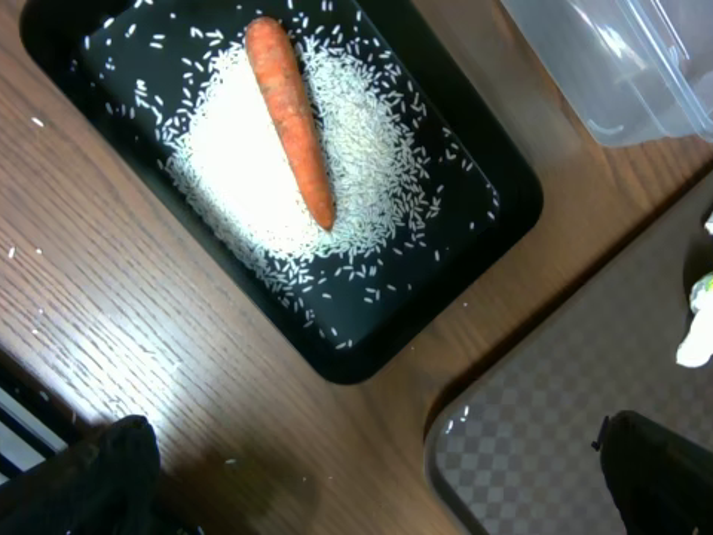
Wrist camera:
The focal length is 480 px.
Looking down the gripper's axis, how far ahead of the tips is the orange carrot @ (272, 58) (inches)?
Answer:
9.2
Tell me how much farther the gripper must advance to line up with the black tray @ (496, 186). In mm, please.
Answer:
262
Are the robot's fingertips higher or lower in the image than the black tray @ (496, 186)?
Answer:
lower
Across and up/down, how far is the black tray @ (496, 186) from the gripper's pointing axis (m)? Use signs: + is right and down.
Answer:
(+0.085, +0.026)
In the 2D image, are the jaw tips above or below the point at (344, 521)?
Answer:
above
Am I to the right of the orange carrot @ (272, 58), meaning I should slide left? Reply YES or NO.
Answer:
YES
